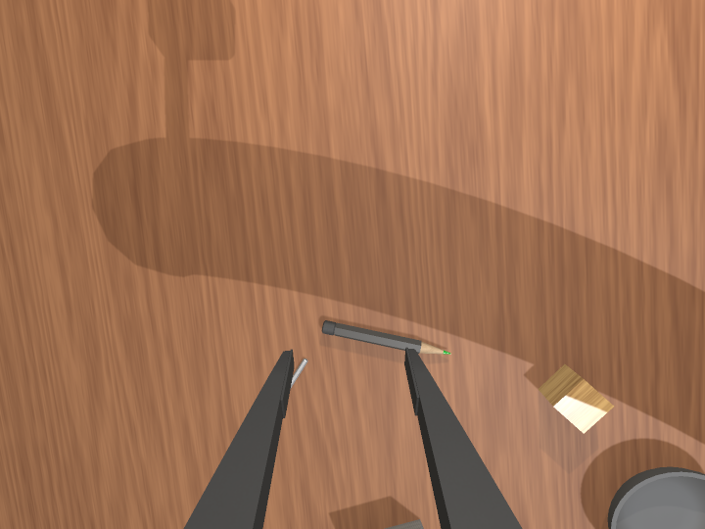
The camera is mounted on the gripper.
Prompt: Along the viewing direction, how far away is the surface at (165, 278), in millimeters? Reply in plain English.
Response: The surface at (165, 278) appears at a camera distance of 293 mm.

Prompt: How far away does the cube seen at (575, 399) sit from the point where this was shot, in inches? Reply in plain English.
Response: Relative to the camera, the cube seen at (575, 399) sits at a depth of 9.4 in.

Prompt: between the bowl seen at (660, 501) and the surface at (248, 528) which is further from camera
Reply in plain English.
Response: Comparing the surface at (248, 528) and the bowl seen at (660, 501), the more distant object is the bowl seen at (660, 501).

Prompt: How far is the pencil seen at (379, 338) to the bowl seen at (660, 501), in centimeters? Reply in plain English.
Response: The distance separating the pencil seen at (379, 338) and the bowl seen at (660, 501) is roughly 23.1 cm.

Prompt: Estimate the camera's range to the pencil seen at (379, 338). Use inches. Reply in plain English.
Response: From where the picture was taken, the pencil seen at (379, 338) is about 10.6 in away.

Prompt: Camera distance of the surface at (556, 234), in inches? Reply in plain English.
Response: Relative to the camera, the surface at (556, 234) sits at a depth of 10.1 in.

